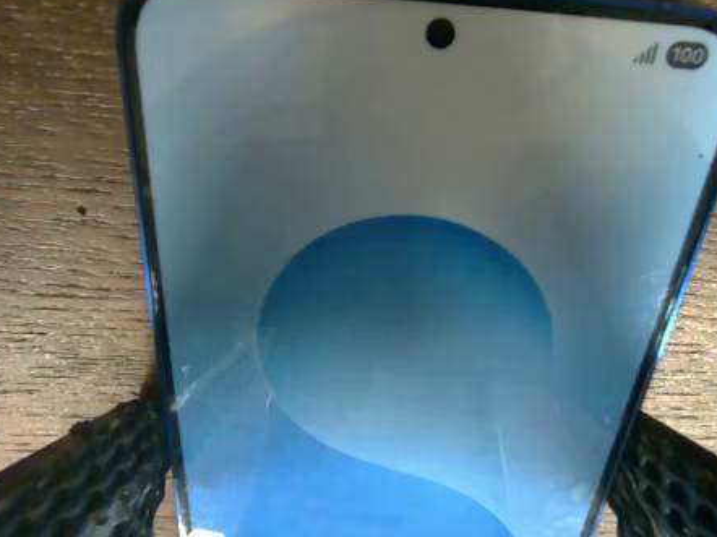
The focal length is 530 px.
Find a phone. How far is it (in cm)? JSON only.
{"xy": [432, 150], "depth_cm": 6.5}
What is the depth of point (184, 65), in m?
0.061
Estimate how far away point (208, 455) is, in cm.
8.9
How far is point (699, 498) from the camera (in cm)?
7.2
